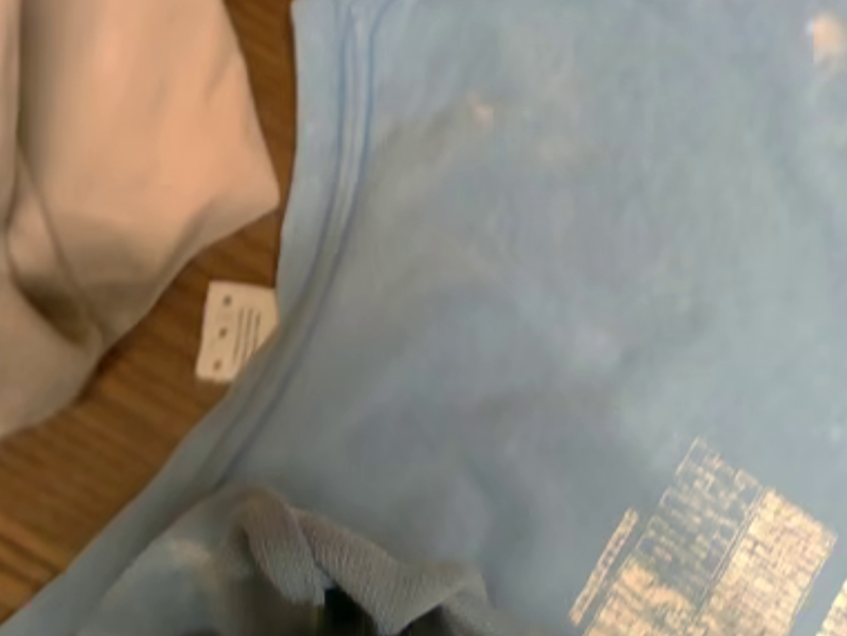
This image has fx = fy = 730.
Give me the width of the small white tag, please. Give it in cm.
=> 1.7 cm
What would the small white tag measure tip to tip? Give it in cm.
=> 2.7 cm
